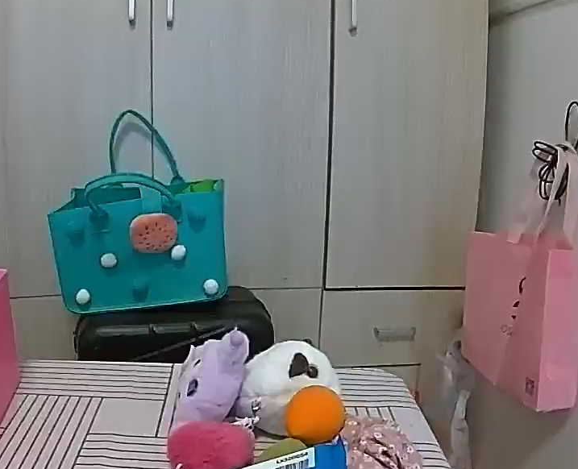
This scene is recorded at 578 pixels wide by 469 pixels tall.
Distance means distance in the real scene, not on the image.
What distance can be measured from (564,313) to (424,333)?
521 millimetres

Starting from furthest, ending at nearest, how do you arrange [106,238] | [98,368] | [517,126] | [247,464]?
[517,126] > [106,238] > [98,368] > [247,464]

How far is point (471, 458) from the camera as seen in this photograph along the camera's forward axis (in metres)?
1.273

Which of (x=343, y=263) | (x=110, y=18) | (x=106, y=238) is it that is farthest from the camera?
(x=343, y=263)

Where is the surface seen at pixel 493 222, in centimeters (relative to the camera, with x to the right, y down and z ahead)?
(44.6, -4.0, 126.8)

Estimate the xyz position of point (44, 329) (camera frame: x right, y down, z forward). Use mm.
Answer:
(-517, 188, 1192)

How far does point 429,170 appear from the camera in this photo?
4.187 ft

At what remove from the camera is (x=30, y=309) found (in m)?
1.175

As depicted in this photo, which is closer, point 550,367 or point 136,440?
point 136,440

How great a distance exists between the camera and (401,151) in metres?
1.256

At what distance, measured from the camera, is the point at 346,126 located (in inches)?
48.16

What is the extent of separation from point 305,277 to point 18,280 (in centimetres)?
60.7

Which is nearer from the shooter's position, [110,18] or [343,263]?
[110,18]

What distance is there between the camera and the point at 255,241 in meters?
1.243

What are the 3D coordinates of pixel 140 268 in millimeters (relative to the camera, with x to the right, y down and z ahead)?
(-257, 56, 1027)

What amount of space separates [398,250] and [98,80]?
716 mm

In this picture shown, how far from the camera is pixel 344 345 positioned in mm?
1337

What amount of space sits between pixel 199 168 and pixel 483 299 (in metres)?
0.603

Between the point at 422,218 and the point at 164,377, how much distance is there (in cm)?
87.5

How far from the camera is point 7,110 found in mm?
1085

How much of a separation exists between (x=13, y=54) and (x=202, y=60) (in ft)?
1.222

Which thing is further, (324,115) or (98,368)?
(324,115)

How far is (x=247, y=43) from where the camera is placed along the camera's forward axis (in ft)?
3.775
